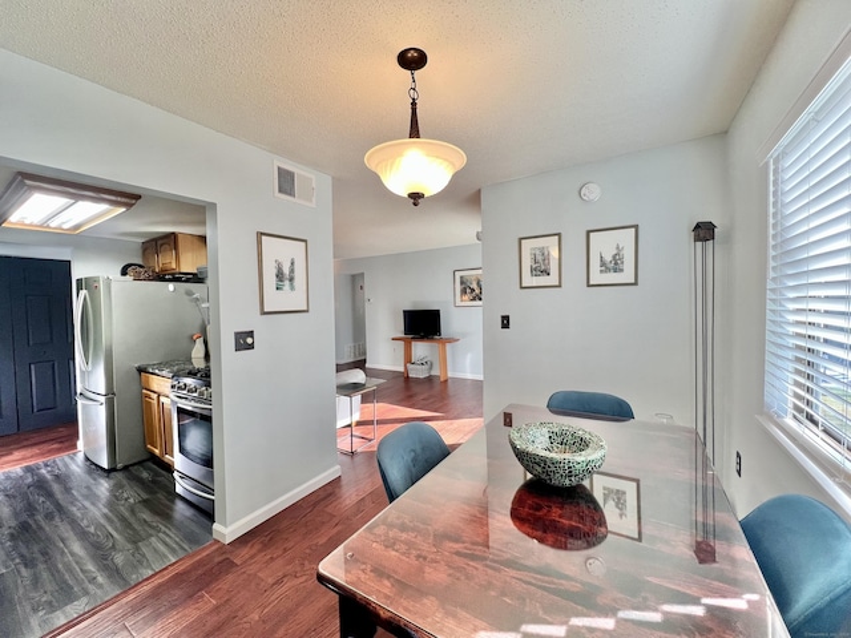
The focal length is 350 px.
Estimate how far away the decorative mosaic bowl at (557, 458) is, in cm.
108.7
